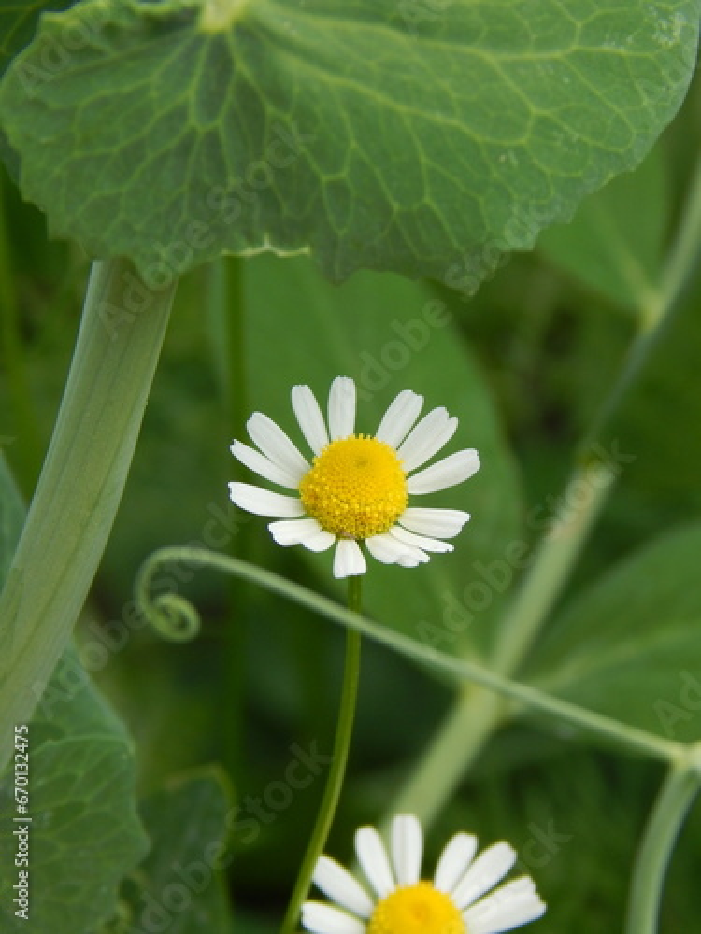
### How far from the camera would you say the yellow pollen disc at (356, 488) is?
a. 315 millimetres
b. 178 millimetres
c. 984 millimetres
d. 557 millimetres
b

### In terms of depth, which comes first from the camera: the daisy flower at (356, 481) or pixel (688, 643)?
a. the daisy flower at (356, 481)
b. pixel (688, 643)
a

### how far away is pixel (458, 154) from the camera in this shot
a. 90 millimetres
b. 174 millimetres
b

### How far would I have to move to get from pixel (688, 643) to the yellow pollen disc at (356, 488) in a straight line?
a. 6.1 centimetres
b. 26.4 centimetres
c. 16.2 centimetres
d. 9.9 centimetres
d

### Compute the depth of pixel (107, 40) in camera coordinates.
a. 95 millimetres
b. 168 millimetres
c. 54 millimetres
b

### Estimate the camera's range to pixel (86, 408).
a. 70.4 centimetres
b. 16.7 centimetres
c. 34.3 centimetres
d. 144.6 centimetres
b

